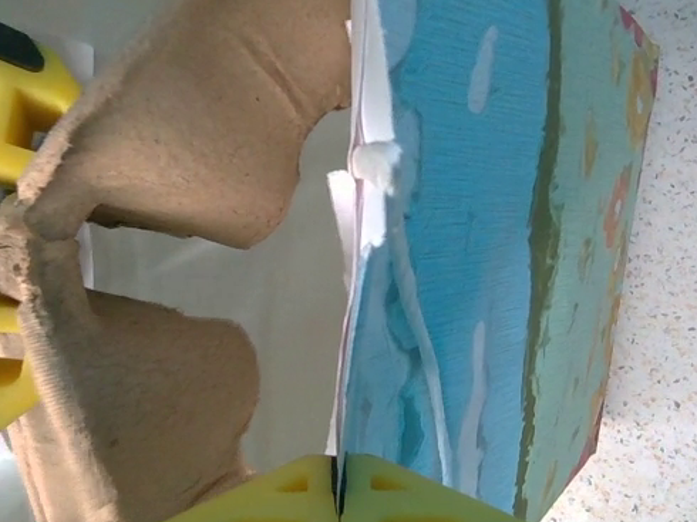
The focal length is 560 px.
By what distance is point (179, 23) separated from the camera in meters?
0.08

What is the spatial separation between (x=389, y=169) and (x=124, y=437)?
63 mm

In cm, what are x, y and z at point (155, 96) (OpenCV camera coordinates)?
(-3.0, -2.6, 8.6)

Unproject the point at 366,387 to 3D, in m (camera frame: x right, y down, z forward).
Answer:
(0.003, 0.023, 0.102)

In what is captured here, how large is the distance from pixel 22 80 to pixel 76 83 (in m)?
0.01

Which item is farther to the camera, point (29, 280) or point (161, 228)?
point (161, 228)

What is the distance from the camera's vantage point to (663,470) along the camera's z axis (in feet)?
1.05

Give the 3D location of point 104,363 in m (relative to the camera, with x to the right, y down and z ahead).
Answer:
(-0.040, 0.017, 0.090)

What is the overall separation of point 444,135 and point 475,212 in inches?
0.98

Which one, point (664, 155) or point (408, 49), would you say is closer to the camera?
point (408, 49)

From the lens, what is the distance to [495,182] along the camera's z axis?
0.14 metres

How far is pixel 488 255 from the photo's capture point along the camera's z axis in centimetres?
14.5

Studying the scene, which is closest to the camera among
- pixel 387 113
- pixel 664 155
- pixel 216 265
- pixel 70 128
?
pixel 70 128

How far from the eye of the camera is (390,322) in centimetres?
11.0

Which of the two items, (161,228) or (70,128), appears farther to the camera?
(161,228)

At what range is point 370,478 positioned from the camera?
0.08 metres

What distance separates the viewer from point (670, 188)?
0.32 metres

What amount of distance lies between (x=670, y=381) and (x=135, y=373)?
1.050 feet

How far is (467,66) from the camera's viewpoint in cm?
12.5

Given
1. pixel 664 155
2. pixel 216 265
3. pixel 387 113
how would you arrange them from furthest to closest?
pixel 216 265 → pixel 664 155 → pixel 387 113

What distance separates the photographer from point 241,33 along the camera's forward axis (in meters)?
0.09

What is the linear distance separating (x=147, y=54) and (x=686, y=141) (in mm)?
325

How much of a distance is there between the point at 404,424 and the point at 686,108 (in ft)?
0.96
